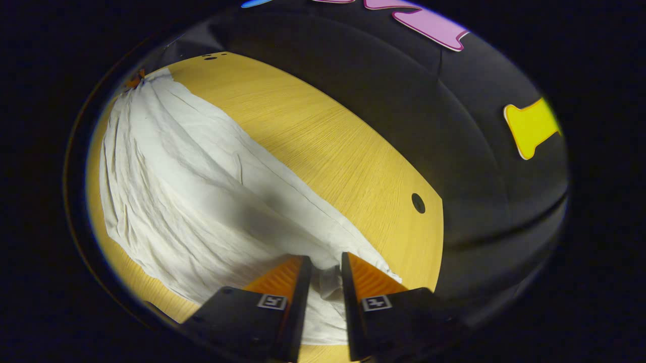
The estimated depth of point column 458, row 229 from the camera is 15.3 in.
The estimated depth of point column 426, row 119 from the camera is 10.9 in.
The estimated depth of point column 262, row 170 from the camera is 6.5 in.
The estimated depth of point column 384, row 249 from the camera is 7.5 in.
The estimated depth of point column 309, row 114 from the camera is 11.1 in.
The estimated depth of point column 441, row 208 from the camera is 14.2 in.
